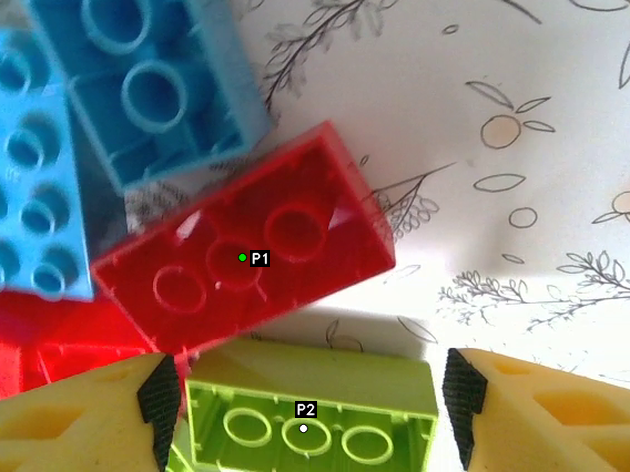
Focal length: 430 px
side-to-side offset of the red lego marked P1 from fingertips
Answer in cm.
Left 1.6cm
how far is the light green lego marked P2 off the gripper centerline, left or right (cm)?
Left 0.2cm
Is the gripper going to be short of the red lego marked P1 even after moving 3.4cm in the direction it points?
No
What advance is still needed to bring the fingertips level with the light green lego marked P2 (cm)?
Approximately 1.1cm
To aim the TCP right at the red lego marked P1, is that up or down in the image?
Up
